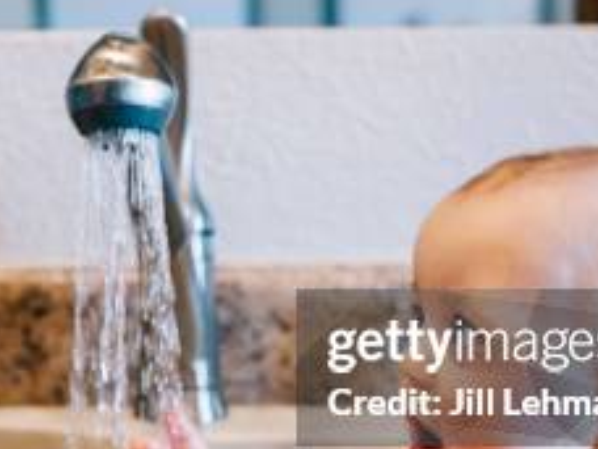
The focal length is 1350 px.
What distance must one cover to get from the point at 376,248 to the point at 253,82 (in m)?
0.16

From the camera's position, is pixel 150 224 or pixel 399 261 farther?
pixel 399 261

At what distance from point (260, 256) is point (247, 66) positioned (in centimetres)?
15

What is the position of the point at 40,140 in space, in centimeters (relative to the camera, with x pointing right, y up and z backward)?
(-21, 7, -107)

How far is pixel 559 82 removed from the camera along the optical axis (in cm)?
110

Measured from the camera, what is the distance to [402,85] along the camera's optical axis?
109 cm

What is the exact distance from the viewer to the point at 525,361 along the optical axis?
0.74 meters

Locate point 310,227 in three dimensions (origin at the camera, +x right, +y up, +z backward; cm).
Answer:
(1, 0, -109)

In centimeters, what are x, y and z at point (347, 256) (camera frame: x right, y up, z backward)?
(4, -2, -109)

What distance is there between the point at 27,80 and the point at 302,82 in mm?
221

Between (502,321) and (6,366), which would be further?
(6,366)

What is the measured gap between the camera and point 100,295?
996 millimetres

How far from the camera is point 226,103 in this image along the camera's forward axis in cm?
108

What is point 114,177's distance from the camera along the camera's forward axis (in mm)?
825

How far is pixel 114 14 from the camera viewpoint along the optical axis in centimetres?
243

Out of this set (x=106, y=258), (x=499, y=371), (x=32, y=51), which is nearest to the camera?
(x=499, y=371)

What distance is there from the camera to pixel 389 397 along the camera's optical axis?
2.74 feet

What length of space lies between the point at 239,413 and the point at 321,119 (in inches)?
9.7

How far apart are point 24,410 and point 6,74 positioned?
269mm

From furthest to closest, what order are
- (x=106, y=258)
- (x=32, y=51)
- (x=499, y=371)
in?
(x=32, y=51), (x=106, y=258), (x=499, y=371)

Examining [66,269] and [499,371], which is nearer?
[499,371]

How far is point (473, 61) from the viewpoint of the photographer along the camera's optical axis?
109 centimetres

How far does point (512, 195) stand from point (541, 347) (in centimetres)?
9
